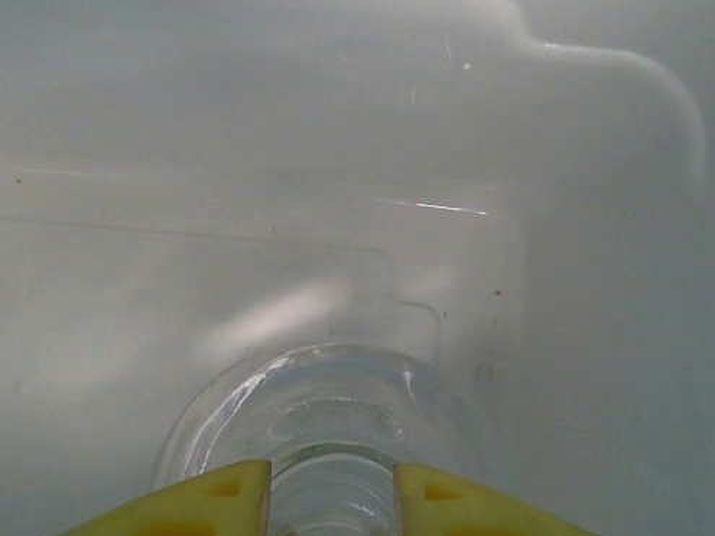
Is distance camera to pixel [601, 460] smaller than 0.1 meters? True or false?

False

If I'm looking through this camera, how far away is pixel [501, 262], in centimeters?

Approx. 23.0 centimeters

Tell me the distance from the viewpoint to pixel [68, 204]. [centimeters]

Approx. 22.6 centimeters

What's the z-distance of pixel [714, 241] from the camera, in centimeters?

Approx. 23.5 centimeters

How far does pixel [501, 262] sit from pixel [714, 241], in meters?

Approx. 0.087 meters

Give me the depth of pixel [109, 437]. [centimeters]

Approx. 21.4 centimeters

